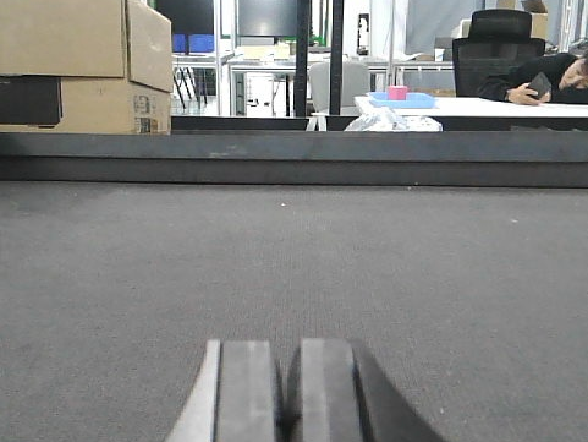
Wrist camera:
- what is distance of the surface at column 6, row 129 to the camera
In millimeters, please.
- Roughly 947 mm.
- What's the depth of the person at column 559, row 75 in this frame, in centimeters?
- It's roughly 234.2 cm from the lens.
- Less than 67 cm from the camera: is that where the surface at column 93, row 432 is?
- Yes
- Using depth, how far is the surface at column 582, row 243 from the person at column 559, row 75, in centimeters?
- They're about 187.9 cm apart.
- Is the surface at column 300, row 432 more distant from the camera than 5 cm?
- Yes
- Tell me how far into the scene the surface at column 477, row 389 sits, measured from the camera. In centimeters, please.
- Roughly 40.6 cm from the viewpoint.
